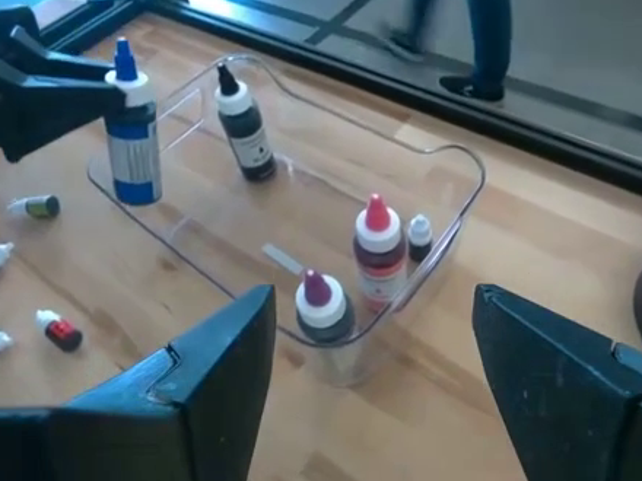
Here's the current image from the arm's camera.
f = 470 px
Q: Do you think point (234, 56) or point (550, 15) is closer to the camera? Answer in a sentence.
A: Of point (234, 56) and point (550, 15), nearest the camera position is point (234, 56).
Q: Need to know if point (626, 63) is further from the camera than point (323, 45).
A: No
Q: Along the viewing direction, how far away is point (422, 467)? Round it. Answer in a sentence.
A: Relative to the camera, point (422, 467) sits at a depth of 1 foot.
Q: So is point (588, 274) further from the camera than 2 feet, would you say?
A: No
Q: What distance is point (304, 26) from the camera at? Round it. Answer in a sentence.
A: The distance between the lens and point (304, 26) is 7 feet.
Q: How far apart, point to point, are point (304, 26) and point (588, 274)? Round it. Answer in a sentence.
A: Measured in 3D, the distance from point (304, 26) to point (588, 274) is 7 feet.
